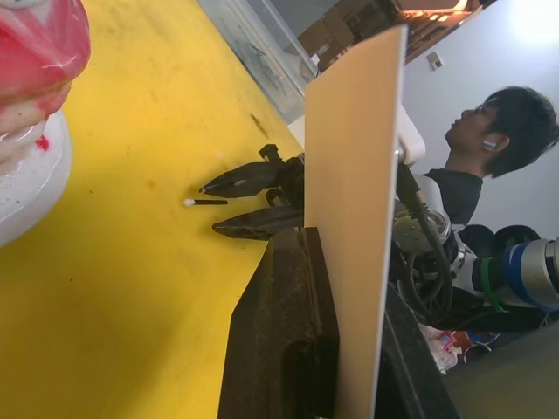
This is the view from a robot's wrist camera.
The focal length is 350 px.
I'm wondering how far the match at <208, 202> is from the person at <490, 140>. Measure in centimetres.
Answer:
93.1 centimeters
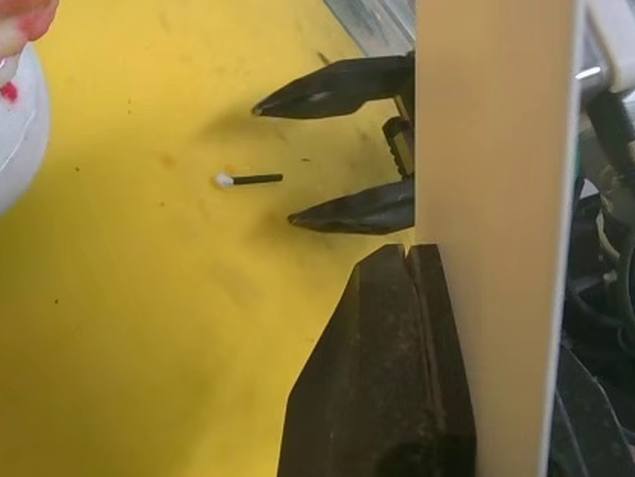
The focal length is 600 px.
I'm wondering how far pixel <440, 290> is from pixel <188, 188>. Measure in centimetres.
Answer:
16.1 centimeters
